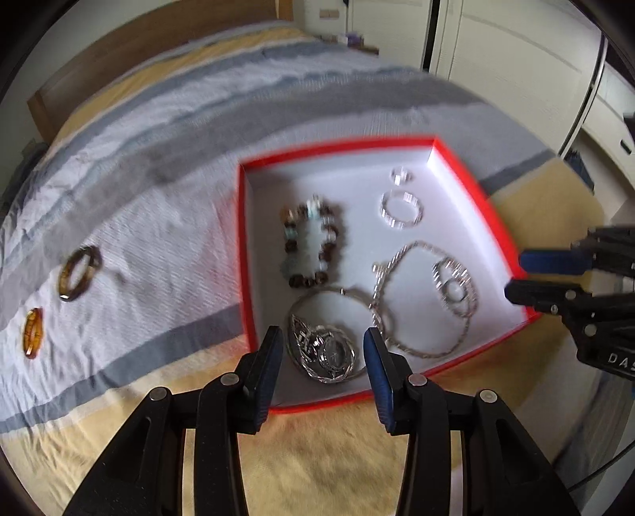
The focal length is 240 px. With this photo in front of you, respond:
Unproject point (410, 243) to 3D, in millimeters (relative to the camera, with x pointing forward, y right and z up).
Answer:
(199, 75, 23)

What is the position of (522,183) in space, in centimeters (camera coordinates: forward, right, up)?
(24.5, 28.4, 12.3)

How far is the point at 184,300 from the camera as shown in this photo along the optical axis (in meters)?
0.170

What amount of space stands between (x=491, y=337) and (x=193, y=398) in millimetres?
203

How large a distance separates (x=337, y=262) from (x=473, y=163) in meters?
0.238

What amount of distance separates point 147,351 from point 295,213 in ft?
0.556

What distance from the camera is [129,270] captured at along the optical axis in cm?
18.2

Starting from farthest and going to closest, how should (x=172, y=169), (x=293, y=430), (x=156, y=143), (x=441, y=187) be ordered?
(x=156, y=143), (x=172, y=169), (x=441, y=187), (x=293, y=430)

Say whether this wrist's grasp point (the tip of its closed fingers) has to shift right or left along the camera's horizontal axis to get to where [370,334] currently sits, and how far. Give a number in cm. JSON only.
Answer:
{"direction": "right", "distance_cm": 2.3}

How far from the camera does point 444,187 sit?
0.228 metres

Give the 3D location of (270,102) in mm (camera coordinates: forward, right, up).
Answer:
(340, -90, 288)

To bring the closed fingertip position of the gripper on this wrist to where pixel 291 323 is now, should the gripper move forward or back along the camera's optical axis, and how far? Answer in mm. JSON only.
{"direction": "forward", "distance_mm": 37}

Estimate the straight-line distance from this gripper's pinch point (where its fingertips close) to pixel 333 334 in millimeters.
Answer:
36

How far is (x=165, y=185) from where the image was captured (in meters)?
0.235

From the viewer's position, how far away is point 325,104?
0.323 m

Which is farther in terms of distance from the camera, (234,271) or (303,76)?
(303,76)

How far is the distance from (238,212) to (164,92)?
2.459 ft

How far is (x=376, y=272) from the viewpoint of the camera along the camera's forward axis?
7.37 inches

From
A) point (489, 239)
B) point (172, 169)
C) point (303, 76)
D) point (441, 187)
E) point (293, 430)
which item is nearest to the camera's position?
point (293, 430)

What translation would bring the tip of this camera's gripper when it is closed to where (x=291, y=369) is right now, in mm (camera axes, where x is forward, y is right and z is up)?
(23, -21, -31)

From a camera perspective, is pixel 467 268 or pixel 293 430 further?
pixel 467 268

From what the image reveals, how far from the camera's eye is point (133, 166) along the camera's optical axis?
0.264 meters

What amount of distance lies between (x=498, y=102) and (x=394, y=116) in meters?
1.105

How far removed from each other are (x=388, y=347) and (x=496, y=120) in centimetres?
52.5

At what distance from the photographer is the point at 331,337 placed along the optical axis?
16.3 centimetres

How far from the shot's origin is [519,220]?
211 mm

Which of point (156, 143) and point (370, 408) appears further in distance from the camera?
point (156, 143)
